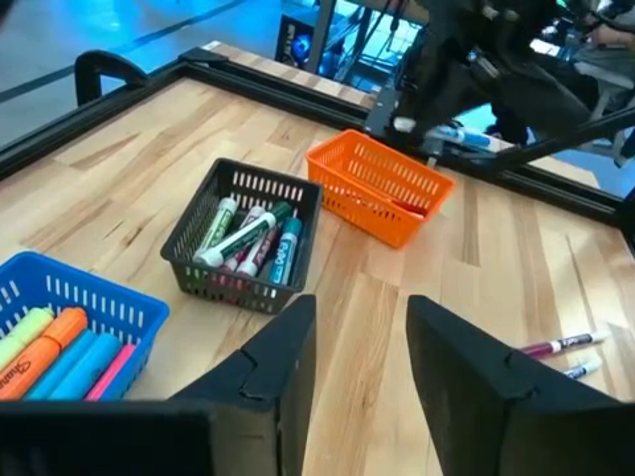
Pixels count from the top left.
How much approach distance remains between the fingertips and the green marker seen at 245,237 in cm? Don't use digits. -> Twenty-seven centimetres.
How much left-right adjustment before the fingers are lined up with the black bin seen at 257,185 in cm? Don't use digits. -> Left: eight centimetres.
In gripper-forward terms, how far away is the blue-capped marker seen at 289,251 from the tips in cm? Don't use digits. -> Twenty-eight centimetres.
